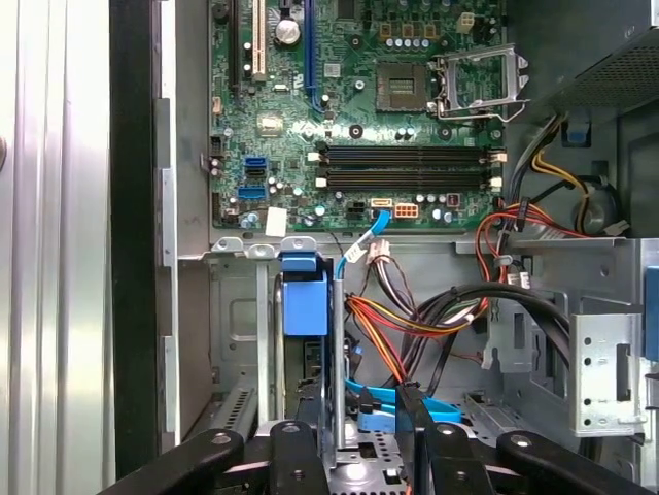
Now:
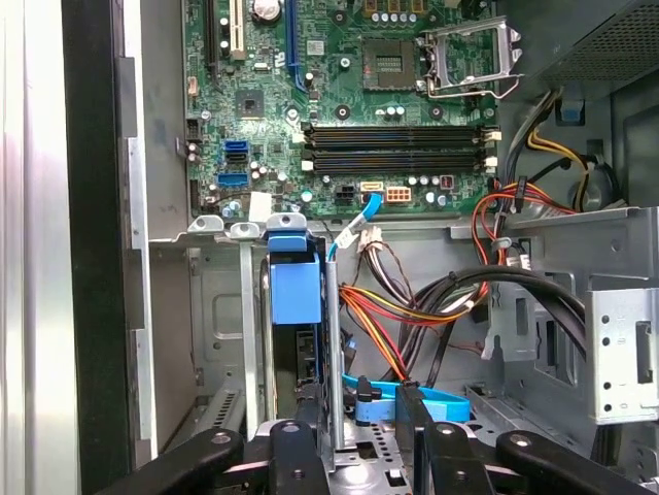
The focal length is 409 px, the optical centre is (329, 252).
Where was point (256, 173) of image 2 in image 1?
[274, 188]
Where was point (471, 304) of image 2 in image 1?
[471, 318]
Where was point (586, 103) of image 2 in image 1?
[592, 126]
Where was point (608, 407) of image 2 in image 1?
[587, 422]
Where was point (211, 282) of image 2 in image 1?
[229, 287]
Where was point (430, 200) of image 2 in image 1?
[437, 217]
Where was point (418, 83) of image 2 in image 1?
[429, 104]
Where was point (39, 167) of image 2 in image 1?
[75, 177]
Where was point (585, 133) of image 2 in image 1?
[590, 154]
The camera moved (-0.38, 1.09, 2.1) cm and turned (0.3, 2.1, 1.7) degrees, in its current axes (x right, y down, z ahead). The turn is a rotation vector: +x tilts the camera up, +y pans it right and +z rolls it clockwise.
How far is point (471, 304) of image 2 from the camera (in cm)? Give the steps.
Match in image 1: (471, 318)
Lens distortion: small
Corrected for the turn = (471, 318) rotated by (-0.3, -2.1, -1.7) degrees = (456, 315)
Parallax in x = 456 − 471 = -15 px
Pixels from centre = 456 − 329 = 127 px
Depth = (focal length × move right − pixels from centre × move ahead) / parallax = (409 × (-0.38) − 127 × 2.1) / (-15) = (-155.42 − 266.7) / (-15) = -422.12 / (-15) = 28.1 cm
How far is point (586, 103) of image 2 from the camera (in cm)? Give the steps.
Match in image 1: (592, 126)
Lens distortion: small
Corrected for the turn = (592, 126) rotated by (-0.3, -2.1, -1.7) degrees = (567, 124)
Parallax in y = 124 − 103 = 21 px
Pixels from centre = 124 − 252 = -128 px
Depth = (focal length × move down − pixels from centre × move ahead) / parallax = (409 × 1.09 − (-128) × 2.1) / 21 = (445.81 − (-268.8)) / 21 = 714.61 / 21 = 34.0 cm
